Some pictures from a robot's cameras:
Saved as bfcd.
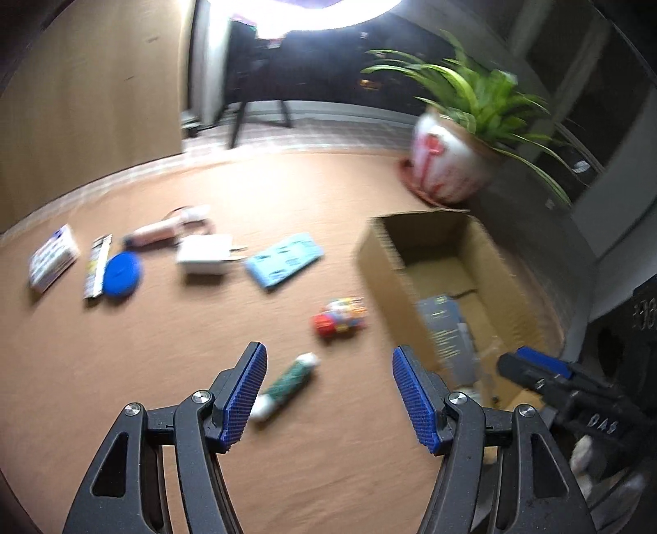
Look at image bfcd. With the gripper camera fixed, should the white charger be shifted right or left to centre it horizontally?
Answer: right
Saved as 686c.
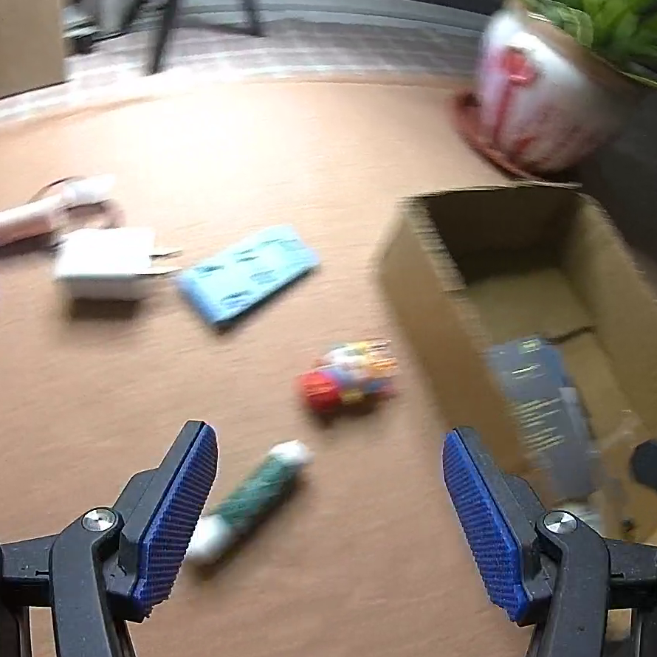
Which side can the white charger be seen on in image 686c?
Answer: left
